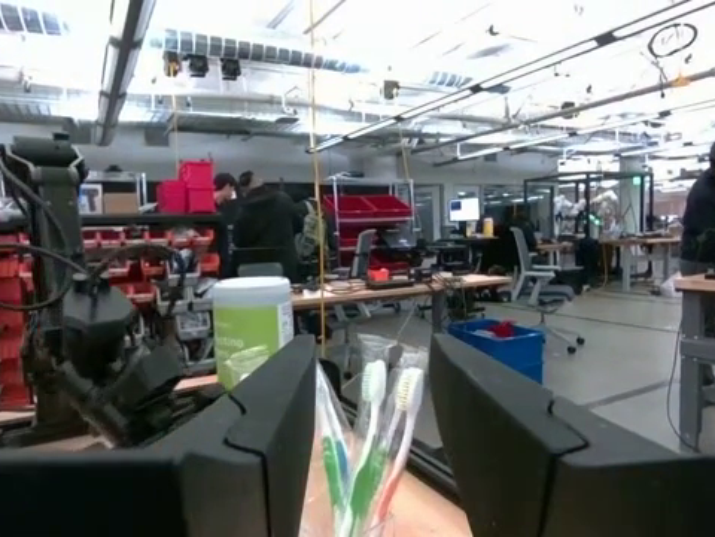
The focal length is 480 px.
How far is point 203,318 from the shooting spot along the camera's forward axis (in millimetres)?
2281

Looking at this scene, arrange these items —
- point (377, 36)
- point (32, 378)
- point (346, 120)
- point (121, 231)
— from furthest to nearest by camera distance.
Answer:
point (346, 120), point (377, 36), point (121, 231), point (32, 378)

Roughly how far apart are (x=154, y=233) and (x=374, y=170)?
3.808 m

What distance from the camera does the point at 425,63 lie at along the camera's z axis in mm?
4960

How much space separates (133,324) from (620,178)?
6.380 m

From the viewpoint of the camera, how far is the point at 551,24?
4.432 meters

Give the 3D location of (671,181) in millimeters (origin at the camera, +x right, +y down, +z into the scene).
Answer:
(3707, -1033, 5931)

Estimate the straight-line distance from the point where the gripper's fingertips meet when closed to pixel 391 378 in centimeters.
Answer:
24.5

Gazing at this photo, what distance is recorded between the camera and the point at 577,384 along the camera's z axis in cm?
333.8

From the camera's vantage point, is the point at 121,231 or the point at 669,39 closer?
the point at 121,231

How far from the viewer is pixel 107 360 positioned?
441 mm

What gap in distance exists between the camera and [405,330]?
4104mm

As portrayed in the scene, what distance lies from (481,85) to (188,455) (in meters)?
5.735

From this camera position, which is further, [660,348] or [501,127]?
[501,127]

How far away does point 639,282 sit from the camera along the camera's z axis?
5.970 m

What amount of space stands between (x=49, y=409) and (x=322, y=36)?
4.248 m

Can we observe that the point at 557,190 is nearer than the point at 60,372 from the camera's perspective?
No

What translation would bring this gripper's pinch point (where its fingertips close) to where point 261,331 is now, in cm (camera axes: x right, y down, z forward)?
(-12.8, 6.3, 50.3)

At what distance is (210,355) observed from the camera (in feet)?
7.562

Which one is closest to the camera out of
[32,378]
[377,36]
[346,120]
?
[32,378]

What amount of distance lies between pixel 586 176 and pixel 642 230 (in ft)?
3.008

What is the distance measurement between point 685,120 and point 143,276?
248.01 inches

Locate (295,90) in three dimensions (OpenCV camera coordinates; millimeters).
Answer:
(-665, -1891, 5080)

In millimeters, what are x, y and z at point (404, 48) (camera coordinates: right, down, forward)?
(454, -2169, 4784)

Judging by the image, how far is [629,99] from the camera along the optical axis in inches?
222.34

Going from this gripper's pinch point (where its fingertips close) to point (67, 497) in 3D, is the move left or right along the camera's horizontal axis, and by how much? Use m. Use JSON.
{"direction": "left", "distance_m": 0.025}

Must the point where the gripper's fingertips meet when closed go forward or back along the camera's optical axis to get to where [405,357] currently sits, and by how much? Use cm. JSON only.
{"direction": "forward", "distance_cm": 24.8}
